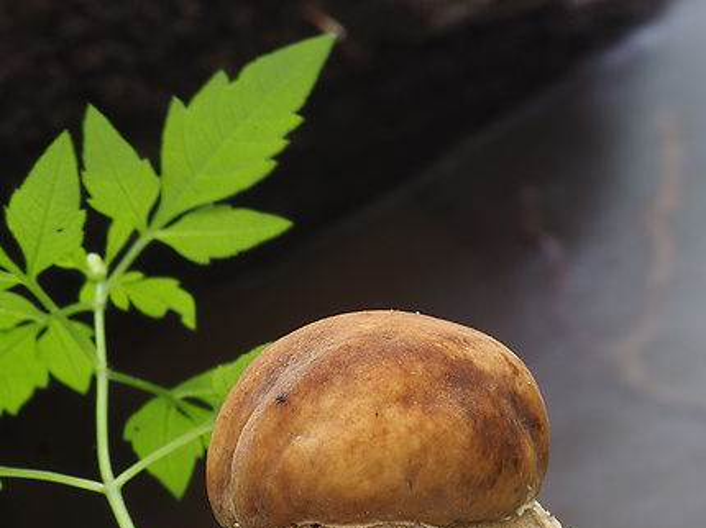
Distance of the brown mushroom cap from the lens, in millimetres? Number only.
Answer:
247
The spot at (53, 209) — depth, in millimetres? Number only.
Answer:
297
Quick one: depth of the green leaf seen at (235, 127), in millimetres? Number only.
Answer:
310
How far off is the porcini mushroom seen at (385, 518) from whoever took this picture, in millimetres? Number only.
Answer:
252
Straight-line distance, the green leaf seen at (235, 127) to the green stem of plant seen at (105, 440), in millimetres? Number only.
Answer:
80
Could you work out the distance between the brown mushroom cap seen at (378, 430) and the porcini mushroom seen at (385, 518), in millimetres? Number only.
Answer:
18
